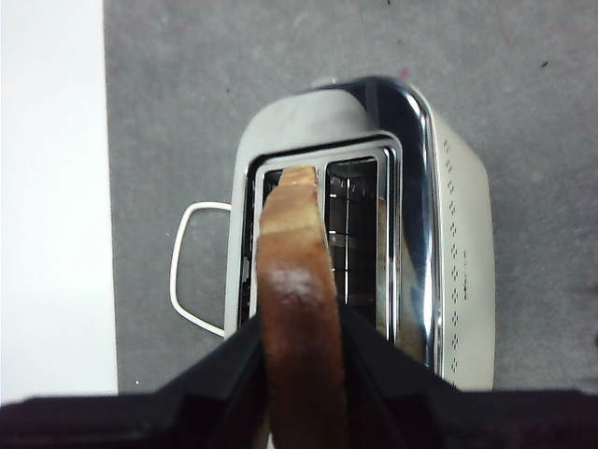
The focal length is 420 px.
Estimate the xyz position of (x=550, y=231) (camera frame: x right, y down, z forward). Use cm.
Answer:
(20.5, 0.5, 35.7)

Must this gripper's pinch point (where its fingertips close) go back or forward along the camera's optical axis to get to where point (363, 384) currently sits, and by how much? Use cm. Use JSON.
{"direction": "back", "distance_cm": 3.9}

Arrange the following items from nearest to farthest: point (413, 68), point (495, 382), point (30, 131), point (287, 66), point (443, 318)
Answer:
point (443, 318) → point (495, 382) → point (413, 68) → point (287, 66) → point (30, 131)

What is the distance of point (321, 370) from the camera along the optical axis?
9.1 centimetres

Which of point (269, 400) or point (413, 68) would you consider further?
point (413, 68)

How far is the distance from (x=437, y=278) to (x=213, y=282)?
1.270 ft

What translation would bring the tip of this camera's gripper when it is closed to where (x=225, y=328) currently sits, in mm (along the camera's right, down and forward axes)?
(-58, 48, 175)

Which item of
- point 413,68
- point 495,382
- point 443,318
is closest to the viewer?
point 443,318

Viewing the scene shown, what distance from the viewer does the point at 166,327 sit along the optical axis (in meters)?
0.602

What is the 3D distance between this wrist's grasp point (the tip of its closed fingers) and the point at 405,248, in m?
0.117

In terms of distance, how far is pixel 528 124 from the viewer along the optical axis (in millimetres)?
376

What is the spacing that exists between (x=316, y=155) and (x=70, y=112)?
0.588m

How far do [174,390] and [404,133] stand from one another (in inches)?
8.04

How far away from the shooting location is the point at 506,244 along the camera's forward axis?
0.374m

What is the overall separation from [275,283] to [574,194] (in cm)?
34.8

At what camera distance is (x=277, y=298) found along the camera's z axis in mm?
91

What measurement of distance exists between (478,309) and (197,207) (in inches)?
15.98

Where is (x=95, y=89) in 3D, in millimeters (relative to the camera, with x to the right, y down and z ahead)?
(-366, -236, 742)

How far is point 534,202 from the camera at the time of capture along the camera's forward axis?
366 millimetres

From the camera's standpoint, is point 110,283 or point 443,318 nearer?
point 443,318

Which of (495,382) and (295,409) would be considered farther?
(495,382)

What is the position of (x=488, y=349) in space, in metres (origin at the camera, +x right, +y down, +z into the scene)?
(0.140, 0.096, 0.329)

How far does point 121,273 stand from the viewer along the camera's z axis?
2.199ft

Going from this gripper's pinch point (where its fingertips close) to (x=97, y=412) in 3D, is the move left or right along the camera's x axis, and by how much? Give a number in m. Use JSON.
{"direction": "left", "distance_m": 0.026}

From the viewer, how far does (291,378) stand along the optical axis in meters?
0.091

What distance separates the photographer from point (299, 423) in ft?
0.301

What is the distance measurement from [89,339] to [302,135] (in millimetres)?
527
